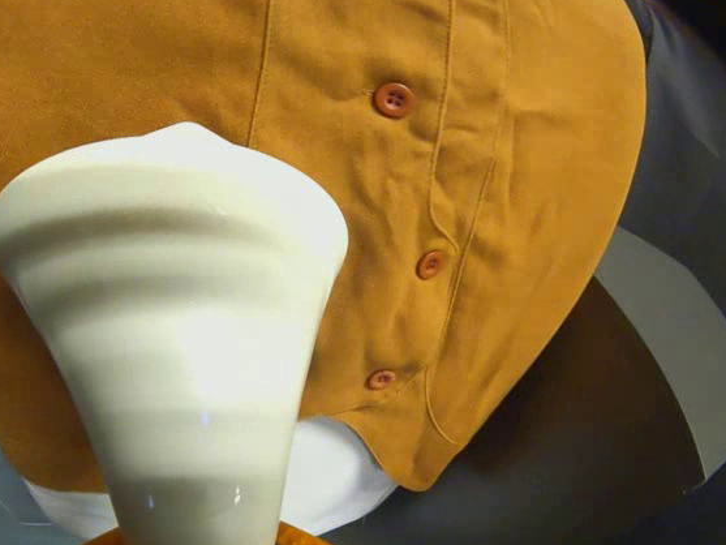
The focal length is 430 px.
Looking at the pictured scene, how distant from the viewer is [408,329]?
0.198 m

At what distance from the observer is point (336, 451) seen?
0.242 metres

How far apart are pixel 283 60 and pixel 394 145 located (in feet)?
0.167

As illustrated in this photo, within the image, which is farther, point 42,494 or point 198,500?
point 42,494

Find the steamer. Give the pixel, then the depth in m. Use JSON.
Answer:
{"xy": [177, 381], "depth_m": 0.085}

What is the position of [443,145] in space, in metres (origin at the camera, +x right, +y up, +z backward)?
(0.035, 0.056, -0.159)

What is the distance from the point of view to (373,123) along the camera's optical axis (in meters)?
0.145

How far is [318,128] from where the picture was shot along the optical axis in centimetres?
14.0

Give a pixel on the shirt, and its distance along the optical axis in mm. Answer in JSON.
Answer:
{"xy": [93, 55], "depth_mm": 96}

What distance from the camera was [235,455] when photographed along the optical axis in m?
0.086

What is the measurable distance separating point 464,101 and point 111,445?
0.577 feet

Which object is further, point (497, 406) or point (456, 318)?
point (497, 406)

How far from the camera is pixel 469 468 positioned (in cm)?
28.6

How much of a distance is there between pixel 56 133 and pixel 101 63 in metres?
0.030

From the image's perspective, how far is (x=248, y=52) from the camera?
4.67 inches

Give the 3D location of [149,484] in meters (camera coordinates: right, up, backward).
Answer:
(-0.046, -0.055, -0.076)

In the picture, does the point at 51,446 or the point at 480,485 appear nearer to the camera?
the point at 51,446

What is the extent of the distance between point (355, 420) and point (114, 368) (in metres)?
0.169

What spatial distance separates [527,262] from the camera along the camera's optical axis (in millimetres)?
205
